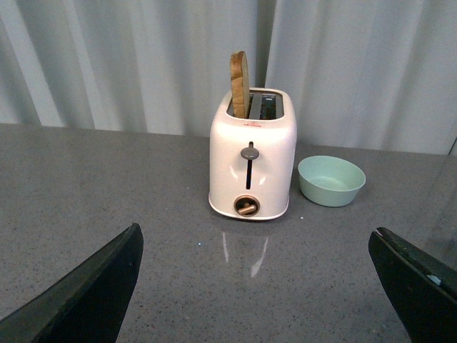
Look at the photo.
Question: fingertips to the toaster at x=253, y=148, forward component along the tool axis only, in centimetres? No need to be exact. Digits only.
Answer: 26

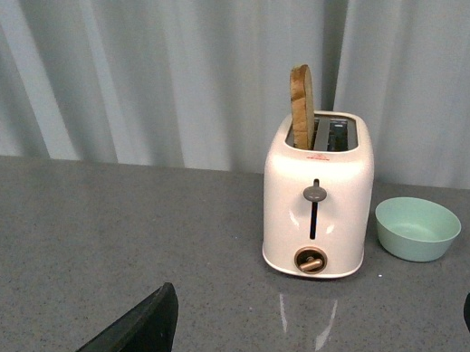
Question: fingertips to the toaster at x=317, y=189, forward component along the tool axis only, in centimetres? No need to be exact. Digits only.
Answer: 26

